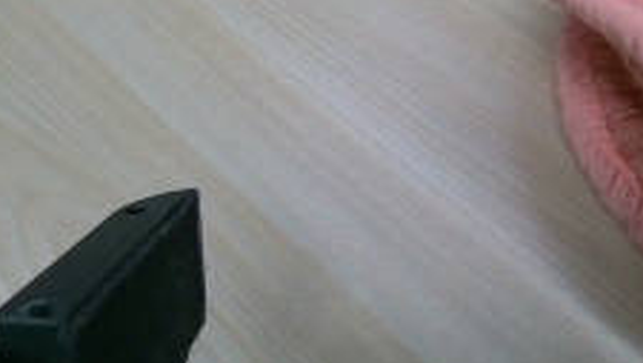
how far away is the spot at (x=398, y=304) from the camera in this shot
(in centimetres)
13.1 cm

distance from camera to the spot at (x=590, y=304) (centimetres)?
12.4 cm

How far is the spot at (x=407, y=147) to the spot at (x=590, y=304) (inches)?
2.2 in

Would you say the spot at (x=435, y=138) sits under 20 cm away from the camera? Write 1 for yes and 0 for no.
1

